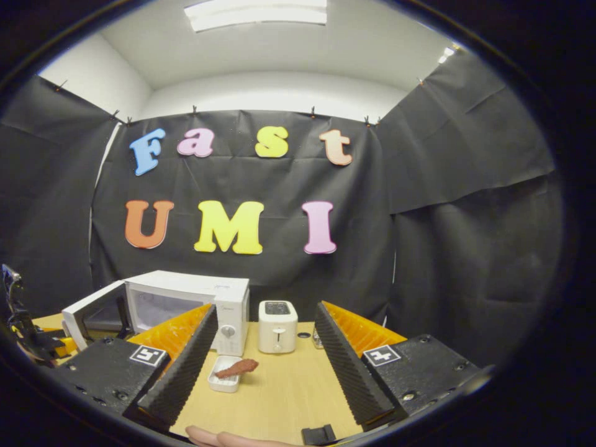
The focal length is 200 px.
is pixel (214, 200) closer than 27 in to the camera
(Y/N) N.
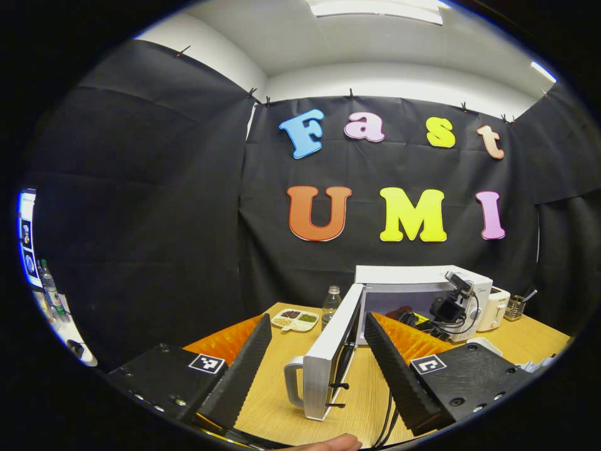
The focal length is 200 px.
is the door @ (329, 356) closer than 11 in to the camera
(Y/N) Y.
